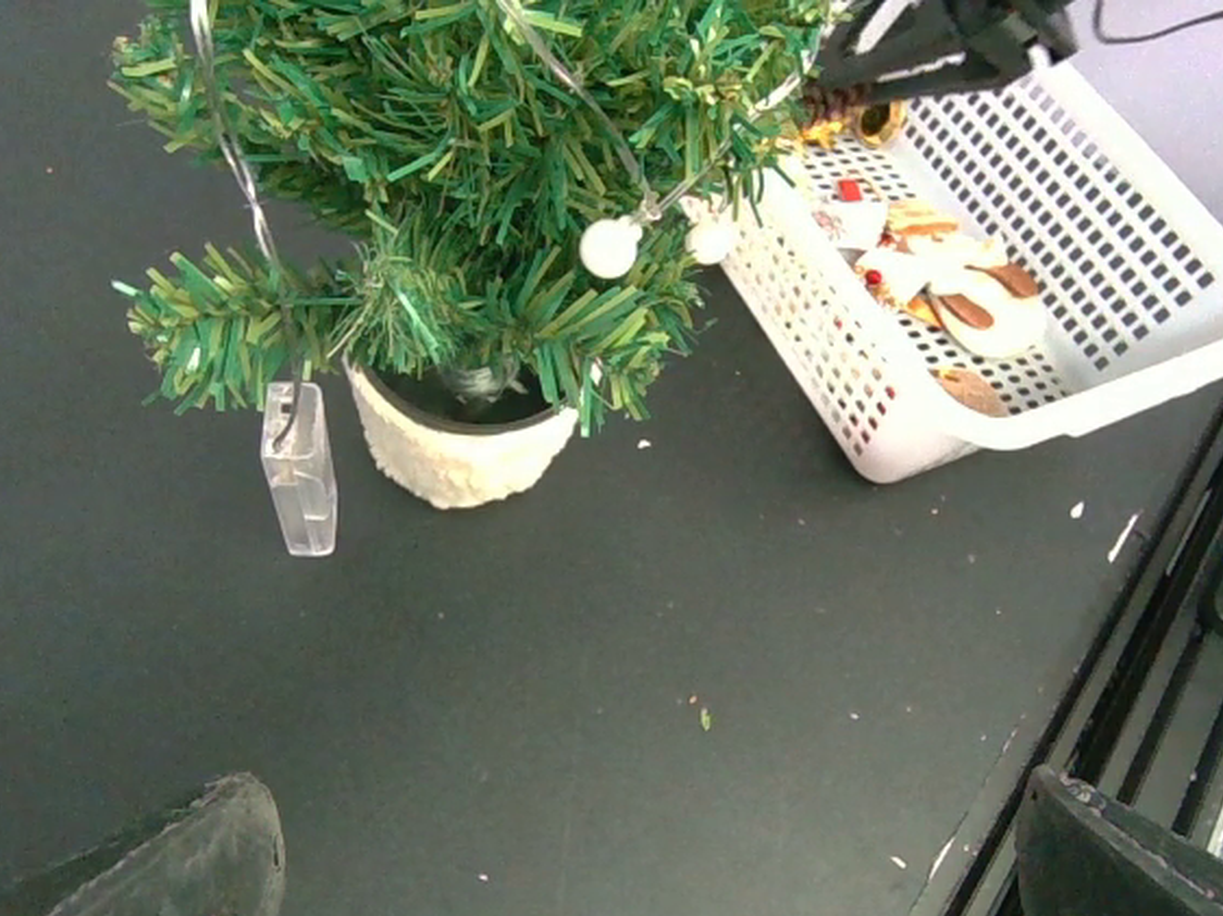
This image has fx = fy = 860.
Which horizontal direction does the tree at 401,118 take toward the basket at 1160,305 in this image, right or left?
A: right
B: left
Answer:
A
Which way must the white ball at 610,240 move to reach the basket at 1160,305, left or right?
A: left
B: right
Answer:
B
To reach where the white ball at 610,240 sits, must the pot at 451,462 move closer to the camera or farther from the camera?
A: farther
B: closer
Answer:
B
